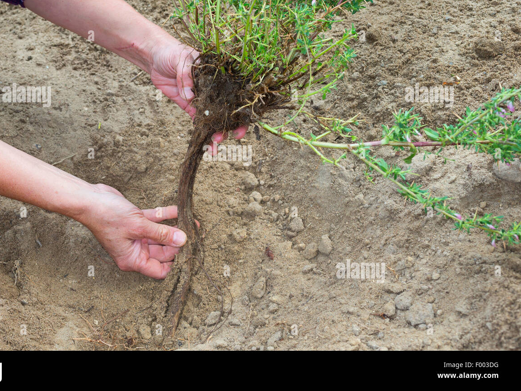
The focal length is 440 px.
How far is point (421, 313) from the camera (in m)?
1.751
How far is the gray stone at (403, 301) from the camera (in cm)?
182.4
